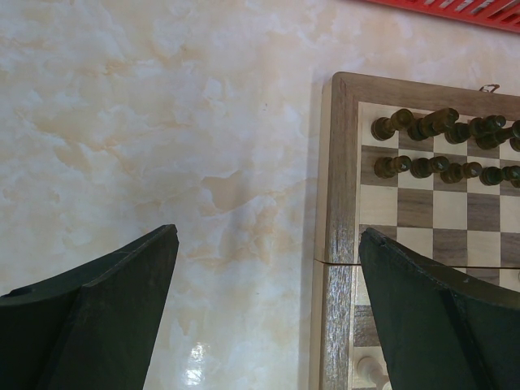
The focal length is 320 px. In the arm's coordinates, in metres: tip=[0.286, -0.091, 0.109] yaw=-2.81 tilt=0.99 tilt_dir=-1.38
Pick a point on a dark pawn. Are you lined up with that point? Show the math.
Dark pawn: at (387, 166)
Going straight down, the gripper lands at: (242, 233)
Error right in the picture ≈ 0.099 m
Error up in the picture ≈ 0.047 m
Picture right, in the arm's axes = (cos(yaw), sin(yaw)) = (cos(-2.81), sin(-2.81)) = (-0.946, -0.326)
Picture up, in the arm's axes = (-sin(yaw), cos(yaw)) = (0.326, -0.946)
Move = error right · picture right + error up · picture up = 0.099 · (-0.946, -0.326) + 0.047 · (0.326, -0.946) = (-0.078, -0.077) m
Target = tip + move = (0.286, -0.091) + (-0.078, -0.077) = (0.208, -0.168) m
Length of the move = √((-0.078)² + (-0.077)²) = 0.110 m
Lined up (within 0.02 m)? 0.110 ≥ 0.02, so no
